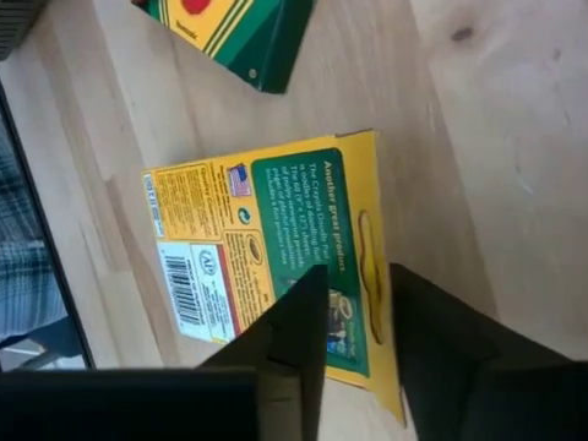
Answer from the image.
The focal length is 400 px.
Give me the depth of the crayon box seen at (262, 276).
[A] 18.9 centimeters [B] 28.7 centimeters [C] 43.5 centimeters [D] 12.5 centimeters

D

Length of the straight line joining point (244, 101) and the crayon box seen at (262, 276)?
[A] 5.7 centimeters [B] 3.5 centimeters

A

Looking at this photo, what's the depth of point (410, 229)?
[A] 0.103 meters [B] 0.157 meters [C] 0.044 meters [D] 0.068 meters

A

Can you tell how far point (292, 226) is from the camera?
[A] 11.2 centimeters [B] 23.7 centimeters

A

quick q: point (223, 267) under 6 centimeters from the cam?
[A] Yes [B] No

B

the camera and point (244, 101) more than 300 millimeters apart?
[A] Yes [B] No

B

